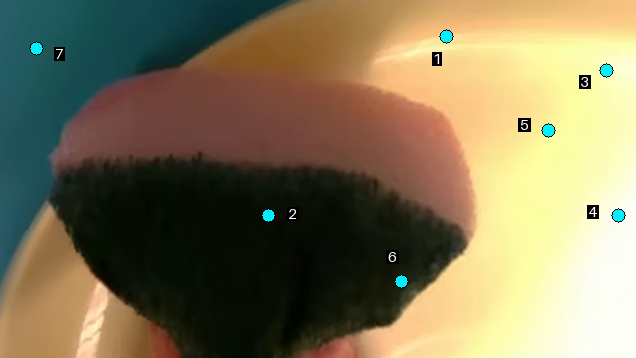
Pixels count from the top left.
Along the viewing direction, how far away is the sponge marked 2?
Somewhere near 82 millimetres.

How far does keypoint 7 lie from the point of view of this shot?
115 millimetres.

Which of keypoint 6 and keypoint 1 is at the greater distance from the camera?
Keypoint 1 is more distant.

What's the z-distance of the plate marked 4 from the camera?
The depth is 126 millimetres.

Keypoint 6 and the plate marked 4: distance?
58 millimetres or so.

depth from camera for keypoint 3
Approximately 118 millimetres.

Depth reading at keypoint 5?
That's 121 millimetres.

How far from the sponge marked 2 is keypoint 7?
Just about 66 millimetres.

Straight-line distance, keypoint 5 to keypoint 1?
Just about 26 millimetres.

